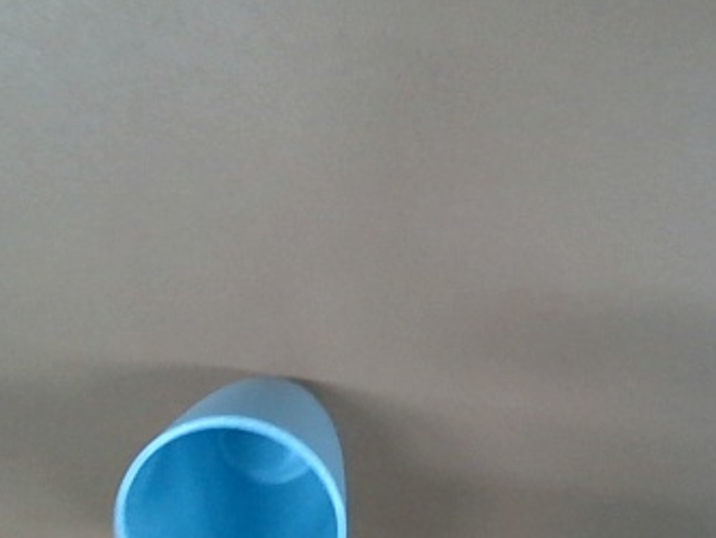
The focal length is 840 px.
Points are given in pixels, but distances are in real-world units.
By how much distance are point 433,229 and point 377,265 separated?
0.096 feet

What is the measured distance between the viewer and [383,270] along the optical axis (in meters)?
0.370

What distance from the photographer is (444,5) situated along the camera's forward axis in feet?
1.165

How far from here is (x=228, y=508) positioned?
14.02 inches

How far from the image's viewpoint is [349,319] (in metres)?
0.373

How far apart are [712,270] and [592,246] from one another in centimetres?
5.5

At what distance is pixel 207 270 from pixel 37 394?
100mm

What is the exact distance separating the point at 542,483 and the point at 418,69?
0.635 ft

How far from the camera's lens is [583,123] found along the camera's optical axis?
359mm

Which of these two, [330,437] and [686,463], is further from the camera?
[686,463]

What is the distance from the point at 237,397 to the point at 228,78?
0.441 feet

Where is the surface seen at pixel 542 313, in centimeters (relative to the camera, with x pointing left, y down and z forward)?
(-8.3, 2.0, 36.9)

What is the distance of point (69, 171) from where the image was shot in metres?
0.369

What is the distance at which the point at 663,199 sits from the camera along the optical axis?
0.361m

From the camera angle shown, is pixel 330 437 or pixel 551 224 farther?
pixel 551 224

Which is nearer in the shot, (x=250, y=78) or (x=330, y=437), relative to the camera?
(x=330, y=437)

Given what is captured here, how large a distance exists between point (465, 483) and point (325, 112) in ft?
0.584

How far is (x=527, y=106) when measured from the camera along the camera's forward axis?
35.9 cm

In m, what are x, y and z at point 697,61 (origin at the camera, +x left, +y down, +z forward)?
(-0.142, -0.086, 0.354)

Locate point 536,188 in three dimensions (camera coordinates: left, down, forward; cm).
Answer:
(-7.7, -3.4, 36.3)

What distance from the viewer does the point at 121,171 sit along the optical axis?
368 millimetres
